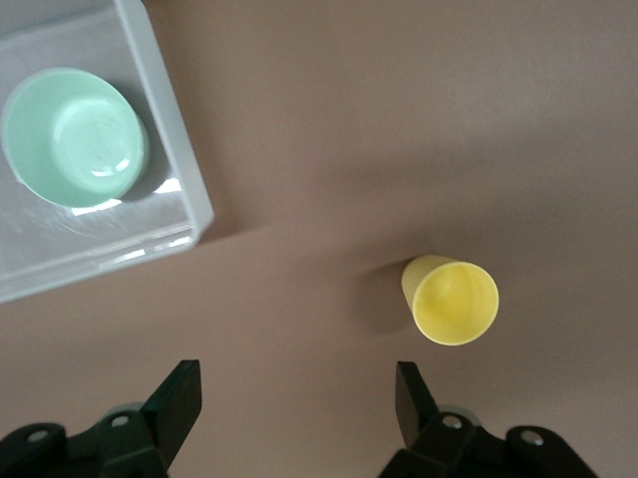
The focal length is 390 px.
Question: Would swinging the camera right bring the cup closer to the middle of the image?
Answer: yes

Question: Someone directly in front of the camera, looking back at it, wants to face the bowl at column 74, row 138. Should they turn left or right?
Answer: right

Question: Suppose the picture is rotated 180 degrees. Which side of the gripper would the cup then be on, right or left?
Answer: left

